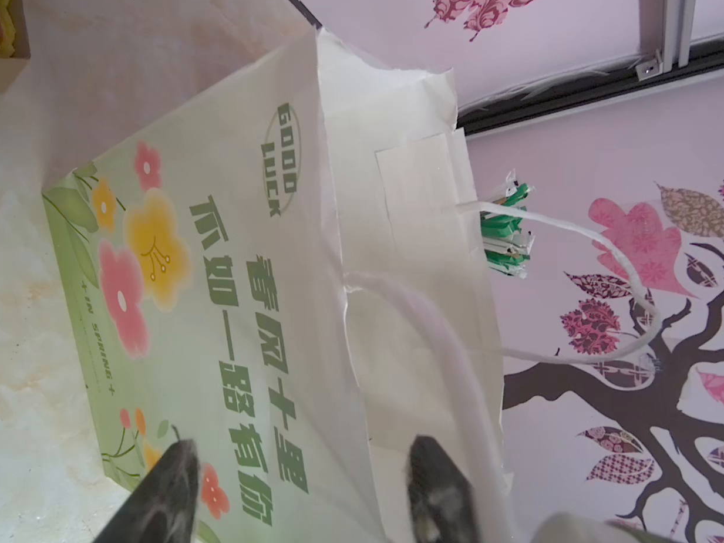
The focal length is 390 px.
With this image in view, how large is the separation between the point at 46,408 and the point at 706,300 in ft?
2.73

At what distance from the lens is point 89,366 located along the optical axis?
26.6cm

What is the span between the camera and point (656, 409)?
680 mm

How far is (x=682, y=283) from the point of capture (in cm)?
68.7

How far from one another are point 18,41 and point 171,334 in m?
0.19

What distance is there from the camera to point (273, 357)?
0.15m

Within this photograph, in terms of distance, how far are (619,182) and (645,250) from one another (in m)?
0.12

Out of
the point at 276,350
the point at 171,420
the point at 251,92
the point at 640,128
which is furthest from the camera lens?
the point at 640,128

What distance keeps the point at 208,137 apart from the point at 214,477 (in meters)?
0.15

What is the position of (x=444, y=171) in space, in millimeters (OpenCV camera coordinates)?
(42, -50, 216)

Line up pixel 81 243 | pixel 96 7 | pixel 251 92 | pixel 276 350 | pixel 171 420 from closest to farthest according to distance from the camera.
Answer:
pixel 251 92
pixel 276 350
pixel 171 420
pixel 81 243
pixel 96 7

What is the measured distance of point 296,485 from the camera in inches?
6.22

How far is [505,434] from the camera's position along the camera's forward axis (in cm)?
77.2

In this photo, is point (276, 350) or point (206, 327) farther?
point (206, 327)

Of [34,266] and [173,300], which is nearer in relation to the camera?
[173,300]

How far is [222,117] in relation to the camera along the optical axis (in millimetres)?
138

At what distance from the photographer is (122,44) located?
304mm

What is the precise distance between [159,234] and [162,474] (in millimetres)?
131

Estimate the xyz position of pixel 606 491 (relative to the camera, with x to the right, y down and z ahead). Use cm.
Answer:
(36.2, 30.9, 69.5)

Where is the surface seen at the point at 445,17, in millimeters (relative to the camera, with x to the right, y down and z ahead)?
(131, -386, 641)

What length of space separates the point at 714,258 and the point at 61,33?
86.4cm

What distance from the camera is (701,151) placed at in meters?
0.70

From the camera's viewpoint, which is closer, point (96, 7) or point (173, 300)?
point (173, 300)
